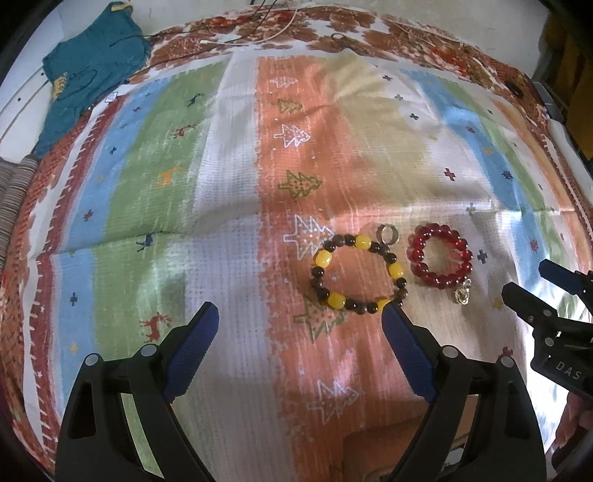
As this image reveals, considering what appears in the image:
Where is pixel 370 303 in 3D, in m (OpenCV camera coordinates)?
(0.057, 0.048, 0.175)

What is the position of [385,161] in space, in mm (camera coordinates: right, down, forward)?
(95, -93, 231)

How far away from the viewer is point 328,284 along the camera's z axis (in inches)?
7.09

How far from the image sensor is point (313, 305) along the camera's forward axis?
0.172 metres

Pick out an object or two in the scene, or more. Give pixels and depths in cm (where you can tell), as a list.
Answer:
- small metal ring (387,234)
- striped cloth (230,207): 20.0 cm
- red bead bracelet (440,256)
- teal garment (88,74)
- gold charm (463,293): 17.8 cm
- yellow-and-brown bead bracelet (357,272)

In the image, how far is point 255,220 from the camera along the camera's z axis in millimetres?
188

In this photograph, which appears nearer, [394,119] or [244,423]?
[244,423]

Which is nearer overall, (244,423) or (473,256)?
(244,423)

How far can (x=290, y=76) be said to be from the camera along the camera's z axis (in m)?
0.298

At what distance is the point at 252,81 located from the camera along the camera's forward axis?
288 mm

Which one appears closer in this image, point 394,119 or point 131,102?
point 394,119

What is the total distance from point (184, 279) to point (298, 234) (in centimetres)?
10.3

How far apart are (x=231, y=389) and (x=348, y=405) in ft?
0.297

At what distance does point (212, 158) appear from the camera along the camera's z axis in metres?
0.223

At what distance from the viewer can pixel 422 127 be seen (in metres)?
0.265

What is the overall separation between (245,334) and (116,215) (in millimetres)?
195

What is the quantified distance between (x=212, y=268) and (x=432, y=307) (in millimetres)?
193

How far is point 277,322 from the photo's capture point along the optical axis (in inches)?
6.45
